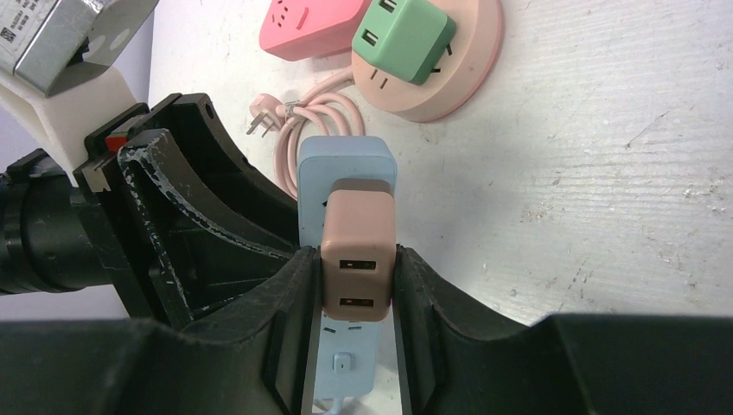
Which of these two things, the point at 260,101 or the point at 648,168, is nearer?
the point at 648,168

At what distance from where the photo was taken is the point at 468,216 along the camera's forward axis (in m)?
0.235

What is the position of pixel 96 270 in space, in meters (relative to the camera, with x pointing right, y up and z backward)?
(-0.114, -0.027, -0.158)

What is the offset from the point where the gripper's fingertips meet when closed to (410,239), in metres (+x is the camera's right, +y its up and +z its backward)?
(0.036, -0.005, -0.116)

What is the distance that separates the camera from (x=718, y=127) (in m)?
0.159

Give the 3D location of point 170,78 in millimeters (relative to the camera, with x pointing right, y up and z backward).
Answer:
(-308, 205, -594)

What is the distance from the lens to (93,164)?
0.425 ft

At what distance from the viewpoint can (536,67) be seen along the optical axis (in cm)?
21.1

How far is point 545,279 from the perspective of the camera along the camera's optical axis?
0.202 meters

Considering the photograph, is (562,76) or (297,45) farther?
(297,45)

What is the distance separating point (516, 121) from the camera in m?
0.218

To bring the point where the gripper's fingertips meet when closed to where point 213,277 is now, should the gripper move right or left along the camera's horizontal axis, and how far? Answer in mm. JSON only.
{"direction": "left", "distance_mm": 65}

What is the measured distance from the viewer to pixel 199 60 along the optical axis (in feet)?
1.721

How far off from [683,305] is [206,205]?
20.8 centimetres

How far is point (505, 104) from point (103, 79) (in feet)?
0.666

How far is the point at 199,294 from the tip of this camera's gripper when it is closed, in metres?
0.074

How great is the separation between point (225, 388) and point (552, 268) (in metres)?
0.191

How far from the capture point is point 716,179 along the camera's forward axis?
0.158 m

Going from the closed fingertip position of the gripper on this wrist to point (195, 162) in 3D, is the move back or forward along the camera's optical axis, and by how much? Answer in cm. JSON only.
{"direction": "forward", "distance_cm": 3.5}

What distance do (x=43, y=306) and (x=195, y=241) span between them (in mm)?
645

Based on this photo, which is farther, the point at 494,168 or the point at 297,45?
the point at 297,45

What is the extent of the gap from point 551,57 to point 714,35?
0.217 feet

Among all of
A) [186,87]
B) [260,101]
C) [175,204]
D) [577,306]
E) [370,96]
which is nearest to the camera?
[175,204]

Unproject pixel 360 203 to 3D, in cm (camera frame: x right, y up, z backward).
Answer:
(-0.1, 0.1, -13.9)

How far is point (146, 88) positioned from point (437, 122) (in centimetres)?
63.1

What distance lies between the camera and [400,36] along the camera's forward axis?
19.1 cm

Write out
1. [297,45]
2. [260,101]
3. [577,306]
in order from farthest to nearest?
1. [260,101]
2. [297,45]
3. [577,306]
